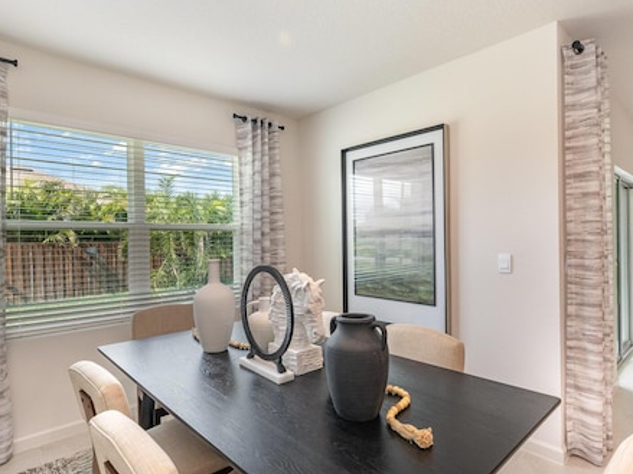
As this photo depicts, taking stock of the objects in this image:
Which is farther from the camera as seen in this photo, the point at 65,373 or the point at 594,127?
the point at 65,373

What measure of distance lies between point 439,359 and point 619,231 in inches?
135

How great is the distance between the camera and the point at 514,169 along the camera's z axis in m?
2.32

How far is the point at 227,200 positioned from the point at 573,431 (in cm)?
290

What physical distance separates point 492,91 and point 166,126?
233 cm

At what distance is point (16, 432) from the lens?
7.70 feet

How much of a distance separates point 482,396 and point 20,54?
121 inches

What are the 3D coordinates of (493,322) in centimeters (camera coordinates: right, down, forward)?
(113, 54, 241)

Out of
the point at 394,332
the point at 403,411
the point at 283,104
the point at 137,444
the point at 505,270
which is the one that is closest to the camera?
the point at 137,444

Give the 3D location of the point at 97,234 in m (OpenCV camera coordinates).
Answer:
(-1.50, -0.02, 2.68)

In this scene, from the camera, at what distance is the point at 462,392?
1.31 m

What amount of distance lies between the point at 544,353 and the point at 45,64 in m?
3.52

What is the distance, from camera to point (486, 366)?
8.00 feet

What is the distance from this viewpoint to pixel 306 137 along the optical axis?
3792 millimetres

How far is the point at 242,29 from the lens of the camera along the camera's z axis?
7.13 feet

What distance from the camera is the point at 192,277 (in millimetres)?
3088

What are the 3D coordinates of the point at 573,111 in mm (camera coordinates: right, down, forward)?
(1462, -713, 2154)

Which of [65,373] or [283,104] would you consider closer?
[65,373]

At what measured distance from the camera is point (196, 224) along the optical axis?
313 cm

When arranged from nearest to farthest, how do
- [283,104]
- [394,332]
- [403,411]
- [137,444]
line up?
[137,444] → [403,411] → [394,332] → [283,104]

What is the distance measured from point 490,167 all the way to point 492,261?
1.96ft

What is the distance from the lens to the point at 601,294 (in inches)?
80.9

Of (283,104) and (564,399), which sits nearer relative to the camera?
(564,399)
